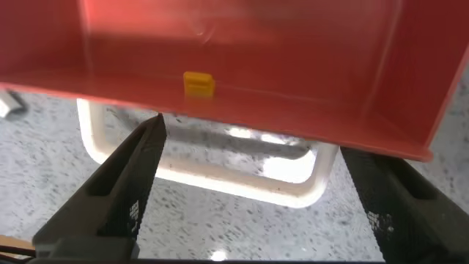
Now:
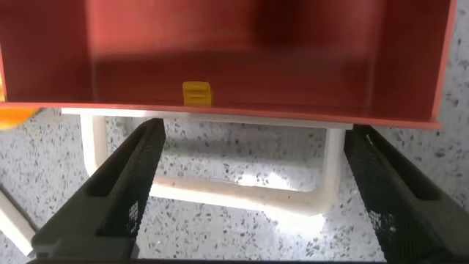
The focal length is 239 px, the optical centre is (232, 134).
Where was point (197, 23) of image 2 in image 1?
out of view
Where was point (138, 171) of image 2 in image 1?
on the gripper
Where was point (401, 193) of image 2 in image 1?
on the gripper
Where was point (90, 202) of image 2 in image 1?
on the gripper
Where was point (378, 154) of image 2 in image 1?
on the gripper
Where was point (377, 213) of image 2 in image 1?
on the gripper
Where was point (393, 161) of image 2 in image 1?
on the gripper
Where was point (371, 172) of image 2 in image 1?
on the gripper
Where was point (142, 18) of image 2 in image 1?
out of view
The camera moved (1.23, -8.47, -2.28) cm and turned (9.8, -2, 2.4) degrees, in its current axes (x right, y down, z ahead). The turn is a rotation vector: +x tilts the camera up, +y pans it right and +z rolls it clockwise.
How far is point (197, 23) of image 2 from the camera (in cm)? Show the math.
In image 1: out of view, so can't triangulate
Estimated depth ~ 14.7 cm
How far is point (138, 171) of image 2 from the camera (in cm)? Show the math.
In image 1: it moves with the camera, so can't triangulate
Estimated depth ~ 9.1 cm
